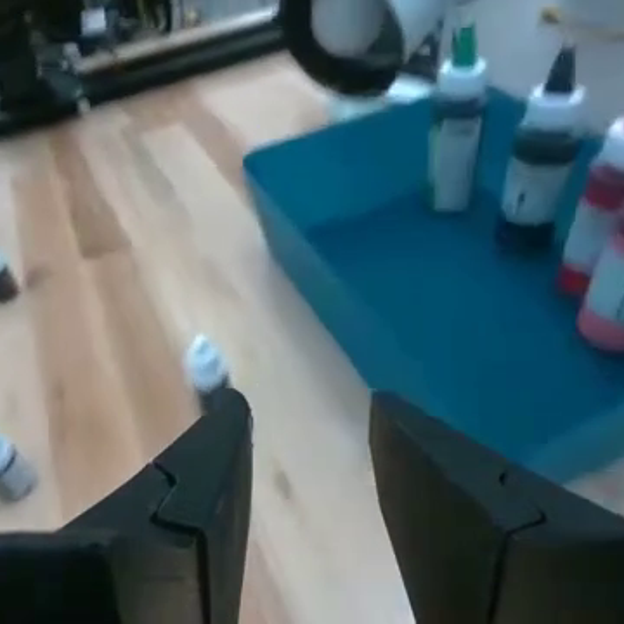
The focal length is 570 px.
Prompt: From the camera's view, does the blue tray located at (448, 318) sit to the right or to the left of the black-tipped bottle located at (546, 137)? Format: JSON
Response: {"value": "left"}

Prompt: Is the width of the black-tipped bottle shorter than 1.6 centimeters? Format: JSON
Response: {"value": false}

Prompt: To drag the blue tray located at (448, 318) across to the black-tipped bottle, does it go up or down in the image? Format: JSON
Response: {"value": "up"}

